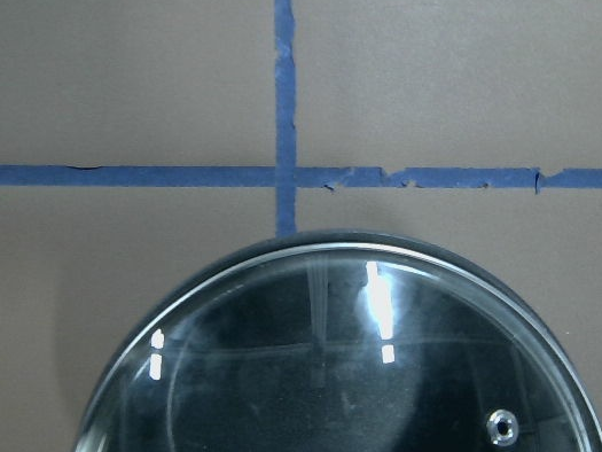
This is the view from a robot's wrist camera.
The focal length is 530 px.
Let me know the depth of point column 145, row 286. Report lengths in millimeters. 257
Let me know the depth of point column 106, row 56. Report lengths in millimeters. 261
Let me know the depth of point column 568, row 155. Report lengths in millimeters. 266
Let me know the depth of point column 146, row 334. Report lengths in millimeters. 220
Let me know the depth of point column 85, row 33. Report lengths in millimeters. 261
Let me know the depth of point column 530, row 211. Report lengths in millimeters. 264
